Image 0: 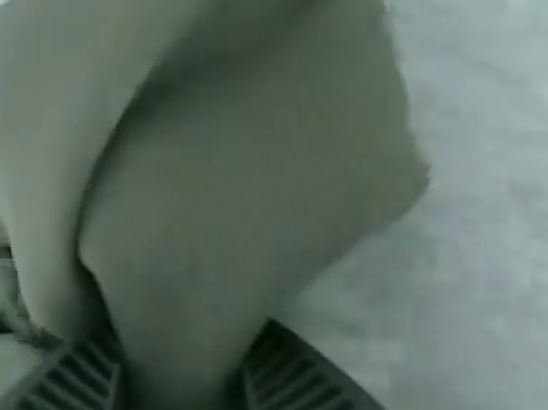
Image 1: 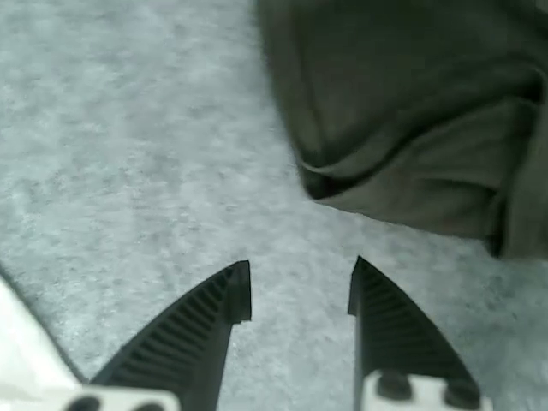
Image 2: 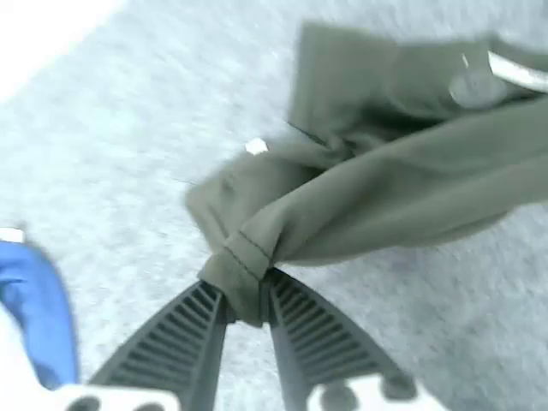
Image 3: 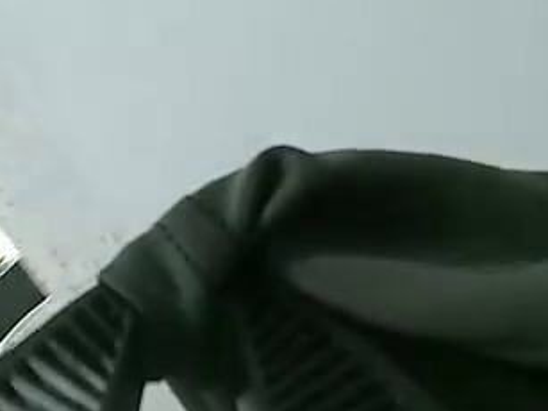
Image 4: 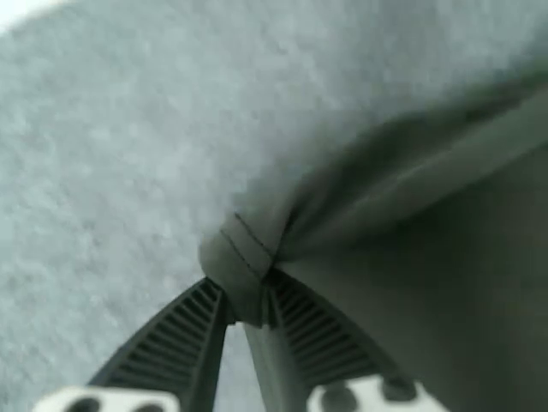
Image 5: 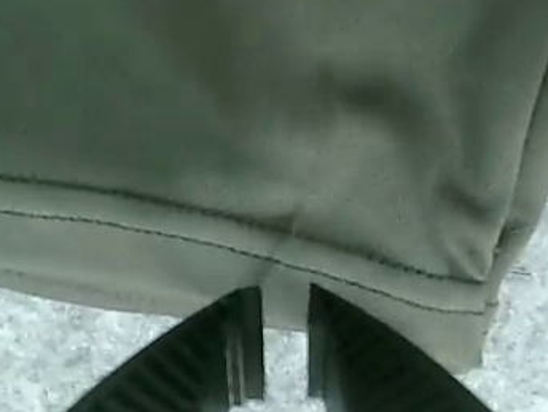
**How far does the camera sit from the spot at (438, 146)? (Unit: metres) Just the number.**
0.142

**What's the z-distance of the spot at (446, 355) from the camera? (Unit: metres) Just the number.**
0.158

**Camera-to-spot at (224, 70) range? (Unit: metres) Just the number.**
0.131

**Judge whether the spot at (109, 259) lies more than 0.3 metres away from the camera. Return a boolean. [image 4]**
False

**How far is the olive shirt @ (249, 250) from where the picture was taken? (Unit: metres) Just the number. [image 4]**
0.142

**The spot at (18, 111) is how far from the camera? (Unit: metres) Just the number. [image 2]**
0.405

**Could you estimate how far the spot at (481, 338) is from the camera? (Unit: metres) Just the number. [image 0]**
0.240

